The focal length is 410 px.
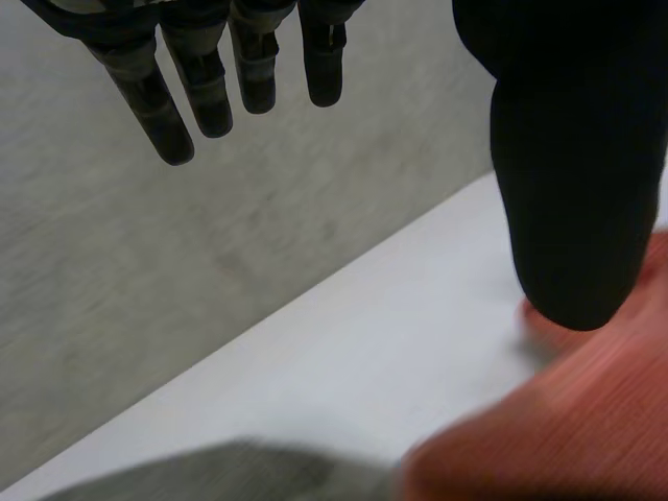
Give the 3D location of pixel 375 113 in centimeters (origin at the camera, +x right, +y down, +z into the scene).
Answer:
(7.5, -26.4, 76.8)

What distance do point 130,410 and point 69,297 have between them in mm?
167

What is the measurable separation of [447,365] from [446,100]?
2.254 ft

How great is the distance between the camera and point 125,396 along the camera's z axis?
550mm

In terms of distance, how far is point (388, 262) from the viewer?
0.645 m

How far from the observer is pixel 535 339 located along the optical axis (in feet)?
1.065

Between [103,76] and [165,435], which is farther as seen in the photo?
[103,76]

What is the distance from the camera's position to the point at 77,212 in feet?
1.703

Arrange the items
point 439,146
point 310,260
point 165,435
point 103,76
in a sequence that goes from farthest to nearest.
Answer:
point 439,146 > point 310,260 > point 103,76 > point 165,435

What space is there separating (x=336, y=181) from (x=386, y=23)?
0.332 meters

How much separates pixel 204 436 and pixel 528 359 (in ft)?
1.003

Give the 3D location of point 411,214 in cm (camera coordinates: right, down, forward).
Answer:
(15.3, -7.9, 81.9)

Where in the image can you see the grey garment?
(209, 474)

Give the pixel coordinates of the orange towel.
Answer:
[565,438]

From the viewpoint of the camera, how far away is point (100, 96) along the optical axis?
0.531m

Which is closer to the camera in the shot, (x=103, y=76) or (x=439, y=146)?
(x=103, y=76)

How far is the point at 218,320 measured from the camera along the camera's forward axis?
617 millimetres

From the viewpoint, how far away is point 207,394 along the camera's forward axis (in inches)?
19.12

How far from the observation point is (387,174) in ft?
2.576
